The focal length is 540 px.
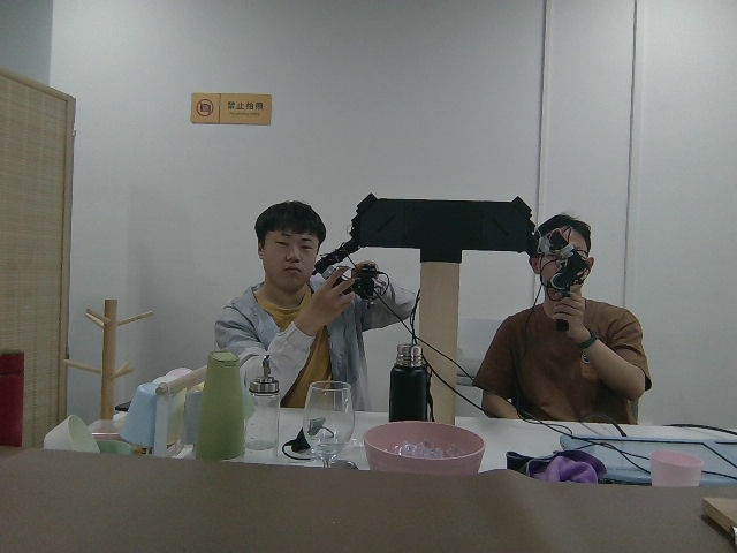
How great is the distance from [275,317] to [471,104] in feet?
5.236

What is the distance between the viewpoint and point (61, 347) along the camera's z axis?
6.133 feet

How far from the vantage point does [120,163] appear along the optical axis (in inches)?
105.11

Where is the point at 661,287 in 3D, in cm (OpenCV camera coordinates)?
(138.6, 3.7, 253.5)

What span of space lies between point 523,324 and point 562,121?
127.6 cm

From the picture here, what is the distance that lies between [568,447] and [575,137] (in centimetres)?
190.3

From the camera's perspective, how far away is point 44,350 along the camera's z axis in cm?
180.2

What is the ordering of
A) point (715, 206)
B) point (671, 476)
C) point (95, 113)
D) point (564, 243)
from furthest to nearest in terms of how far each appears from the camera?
point (95, 113) > point (715, 206) > point (564, 243) > point (671, 476)

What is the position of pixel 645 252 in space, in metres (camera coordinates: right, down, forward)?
(1.311, -0.127, 2.539)

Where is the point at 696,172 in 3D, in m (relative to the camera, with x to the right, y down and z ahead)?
(1.548, -0.508, 2.527)

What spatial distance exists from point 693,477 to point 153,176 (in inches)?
100.44

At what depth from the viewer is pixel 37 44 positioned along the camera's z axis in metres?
2.707

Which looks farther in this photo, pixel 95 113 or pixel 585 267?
pixel 95 113

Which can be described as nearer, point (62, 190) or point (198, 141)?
point (62, 190)

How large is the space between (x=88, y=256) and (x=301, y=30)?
5.059 ft

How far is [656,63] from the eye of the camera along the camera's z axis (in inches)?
100.12

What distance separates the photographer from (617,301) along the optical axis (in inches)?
100.21

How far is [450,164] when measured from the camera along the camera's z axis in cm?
259.7

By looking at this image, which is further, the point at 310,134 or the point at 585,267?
the point at 310,134

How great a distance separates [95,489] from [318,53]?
7.948 ft

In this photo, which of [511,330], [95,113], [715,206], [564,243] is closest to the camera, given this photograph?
[564,243]

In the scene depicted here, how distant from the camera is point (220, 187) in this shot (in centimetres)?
264.0

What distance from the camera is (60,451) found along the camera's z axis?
0.732 meters
